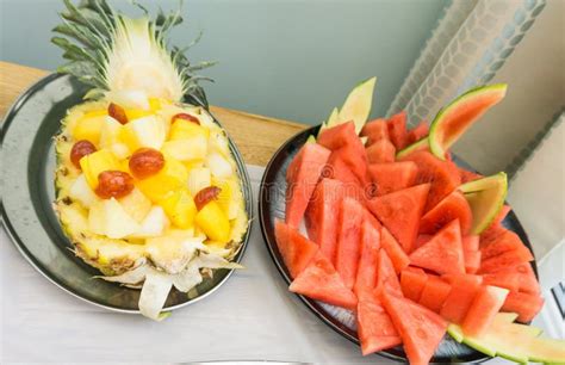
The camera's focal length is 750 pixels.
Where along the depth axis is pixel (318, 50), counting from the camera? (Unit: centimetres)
98.4 centimetres or so.
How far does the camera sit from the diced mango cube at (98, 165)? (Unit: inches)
Close to 23.3 inches.
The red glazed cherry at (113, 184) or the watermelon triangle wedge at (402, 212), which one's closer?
I'd say the red glazed cherry.
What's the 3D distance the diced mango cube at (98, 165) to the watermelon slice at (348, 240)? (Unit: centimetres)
The distance is about 25.3 centimetres.
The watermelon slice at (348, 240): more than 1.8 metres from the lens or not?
no
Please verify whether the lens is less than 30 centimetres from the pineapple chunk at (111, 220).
no
